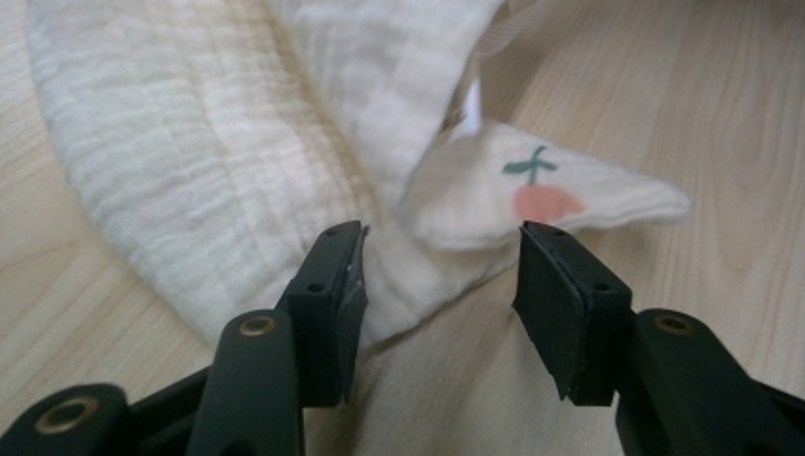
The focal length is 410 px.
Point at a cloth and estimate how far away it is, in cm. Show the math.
Position in the image: (243, 114)
Endpoints: (67, 172), (629, 172)
Span in the image = 629 - 67 = 562 px
True span ≈ 13.6 cm
Depth = focal length * true span / span in the image = 410 * 13.6 / 562 = 9.9 cm
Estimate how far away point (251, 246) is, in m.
0.091
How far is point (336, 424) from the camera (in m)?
0.095
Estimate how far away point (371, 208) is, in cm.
10.1
